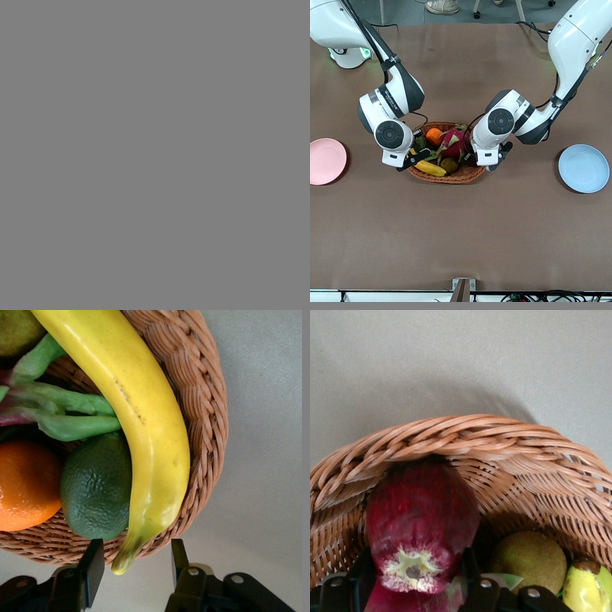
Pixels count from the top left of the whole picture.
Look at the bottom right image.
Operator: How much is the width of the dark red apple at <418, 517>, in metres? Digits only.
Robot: 0.058
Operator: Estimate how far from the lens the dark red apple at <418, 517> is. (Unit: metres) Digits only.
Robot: 0.125
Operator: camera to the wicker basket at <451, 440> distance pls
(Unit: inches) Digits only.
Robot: 4.9
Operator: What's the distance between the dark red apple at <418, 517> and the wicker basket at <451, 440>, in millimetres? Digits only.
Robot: 41
